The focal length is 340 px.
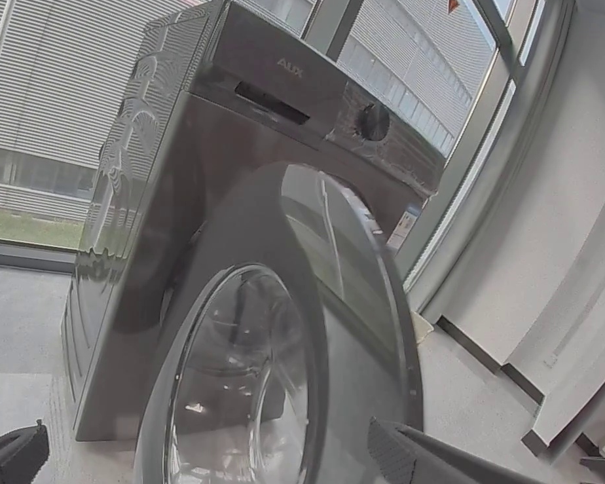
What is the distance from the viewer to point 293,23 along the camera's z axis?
1.19 m

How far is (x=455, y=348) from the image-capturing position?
249.7cm

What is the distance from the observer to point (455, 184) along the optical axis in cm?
229.7

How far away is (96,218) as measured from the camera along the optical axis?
587 mm

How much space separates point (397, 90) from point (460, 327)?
1870mm

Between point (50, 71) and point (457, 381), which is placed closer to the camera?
point (50, 71)

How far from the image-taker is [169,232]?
1.399 feet

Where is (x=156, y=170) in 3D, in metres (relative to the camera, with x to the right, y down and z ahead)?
(-0.173, -0.090, 0.382)

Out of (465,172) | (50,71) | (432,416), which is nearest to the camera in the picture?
(50,71)

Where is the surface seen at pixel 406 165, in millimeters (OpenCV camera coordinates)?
(198, -141, 644)

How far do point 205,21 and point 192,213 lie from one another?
0.24 metres

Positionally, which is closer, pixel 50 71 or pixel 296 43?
pixel 296 43

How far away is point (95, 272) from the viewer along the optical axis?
0.54 m

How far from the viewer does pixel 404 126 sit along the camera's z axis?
602mm

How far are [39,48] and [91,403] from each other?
96.3 cm

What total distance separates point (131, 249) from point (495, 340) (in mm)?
2776

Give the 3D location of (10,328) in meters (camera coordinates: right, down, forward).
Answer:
(-0.757, 0.232, 0.658)

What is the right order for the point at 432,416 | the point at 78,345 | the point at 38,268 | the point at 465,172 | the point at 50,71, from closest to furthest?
1. the point at 78,345
2. the point at 50,71
3. the point at 38,268
4. the point at 432,416
5. the point at 465,172

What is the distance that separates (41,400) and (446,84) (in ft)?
7.61

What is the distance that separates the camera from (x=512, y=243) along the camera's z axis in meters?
2.45

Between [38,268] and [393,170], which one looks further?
[38,268]

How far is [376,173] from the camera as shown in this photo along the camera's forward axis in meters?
0.61

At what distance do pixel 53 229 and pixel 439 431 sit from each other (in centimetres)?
174.9
